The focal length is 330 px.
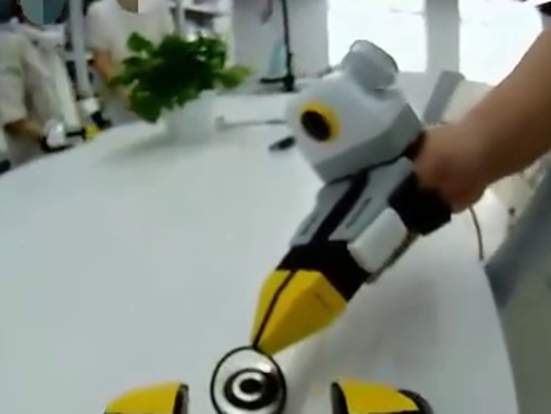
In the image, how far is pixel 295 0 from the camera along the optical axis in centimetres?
449.9

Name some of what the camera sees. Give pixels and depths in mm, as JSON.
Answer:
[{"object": "wheel", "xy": [250, 388], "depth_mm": 162}]

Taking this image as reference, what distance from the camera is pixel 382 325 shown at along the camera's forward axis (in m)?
0.23

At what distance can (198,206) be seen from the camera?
43.6 cm

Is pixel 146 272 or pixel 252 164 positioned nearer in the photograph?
pixel 146 272

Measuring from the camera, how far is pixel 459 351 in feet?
0.63

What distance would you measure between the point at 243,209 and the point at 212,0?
451.8 centimetres

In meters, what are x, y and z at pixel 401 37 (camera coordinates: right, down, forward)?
(1.953, -2.635, 4.284)

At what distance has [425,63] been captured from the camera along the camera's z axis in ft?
14.21

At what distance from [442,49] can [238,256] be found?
5313 millimetres

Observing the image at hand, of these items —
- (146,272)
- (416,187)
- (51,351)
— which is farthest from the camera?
(146,272)

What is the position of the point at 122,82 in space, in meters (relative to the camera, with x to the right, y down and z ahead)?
(-0.366, -0.312, 0.690)

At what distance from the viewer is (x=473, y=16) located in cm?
378.9

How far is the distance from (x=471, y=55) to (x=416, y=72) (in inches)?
40.31

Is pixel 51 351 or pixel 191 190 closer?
pixel 51 351

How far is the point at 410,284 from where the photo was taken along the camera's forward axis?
0.27 m

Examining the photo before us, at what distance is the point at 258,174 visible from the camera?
1.795 ft

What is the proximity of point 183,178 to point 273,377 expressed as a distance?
0.44 meters
